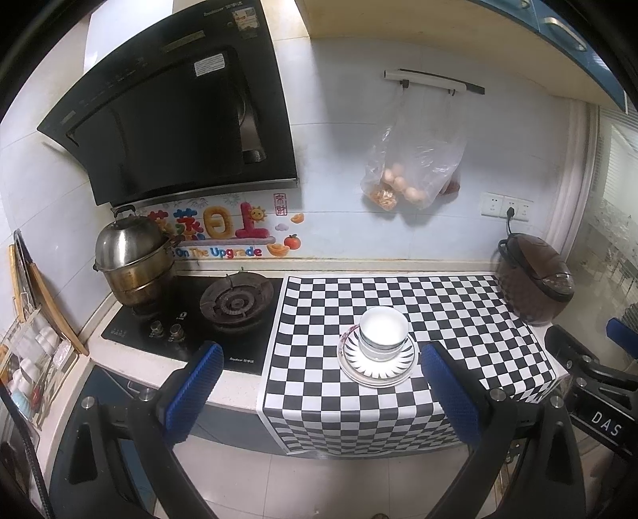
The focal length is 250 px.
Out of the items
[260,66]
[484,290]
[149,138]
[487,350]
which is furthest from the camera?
[484,290]

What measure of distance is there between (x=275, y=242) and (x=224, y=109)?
550mm

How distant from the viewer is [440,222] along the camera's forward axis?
0.813m

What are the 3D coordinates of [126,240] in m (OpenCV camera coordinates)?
(-0.637, -0.100, 0.613)

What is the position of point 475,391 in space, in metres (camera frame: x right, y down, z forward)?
(0.062, 0.048, 0.075)

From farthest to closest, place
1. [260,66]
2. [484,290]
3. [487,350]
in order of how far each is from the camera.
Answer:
[484,290], [487,350], [260,66]

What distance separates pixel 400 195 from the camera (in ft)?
2.382

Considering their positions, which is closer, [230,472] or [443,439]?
[443,439]

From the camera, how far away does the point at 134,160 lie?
55.0cm

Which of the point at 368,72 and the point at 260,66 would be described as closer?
the point at 260,66

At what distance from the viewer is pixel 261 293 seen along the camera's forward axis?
2.622 feet

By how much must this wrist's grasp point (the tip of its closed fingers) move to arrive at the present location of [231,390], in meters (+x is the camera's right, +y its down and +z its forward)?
(-0.229, 0.269, 0.414)

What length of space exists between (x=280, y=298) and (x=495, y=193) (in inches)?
34.72

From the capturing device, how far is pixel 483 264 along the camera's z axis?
0.890 meters

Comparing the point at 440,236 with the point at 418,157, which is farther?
the point at 440,236

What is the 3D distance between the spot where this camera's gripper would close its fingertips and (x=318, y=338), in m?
0.576

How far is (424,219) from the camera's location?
0.814 metres

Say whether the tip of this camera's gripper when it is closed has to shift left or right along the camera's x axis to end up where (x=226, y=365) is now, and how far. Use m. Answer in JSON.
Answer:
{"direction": "left", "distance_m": 0.259}

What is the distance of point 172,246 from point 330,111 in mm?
681

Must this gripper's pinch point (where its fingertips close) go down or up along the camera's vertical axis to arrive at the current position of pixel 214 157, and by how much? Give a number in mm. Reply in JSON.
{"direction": "up", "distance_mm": 317}

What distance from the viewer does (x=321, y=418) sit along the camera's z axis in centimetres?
49.6

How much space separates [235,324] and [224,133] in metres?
0.551

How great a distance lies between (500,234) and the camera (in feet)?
2.643

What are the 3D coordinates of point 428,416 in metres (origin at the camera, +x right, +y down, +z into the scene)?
(0.267, 0.358, 0.481)

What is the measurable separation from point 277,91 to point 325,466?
1500 millimetres

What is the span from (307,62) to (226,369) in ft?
3.000

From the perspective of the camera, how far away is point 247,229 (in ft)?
2.940
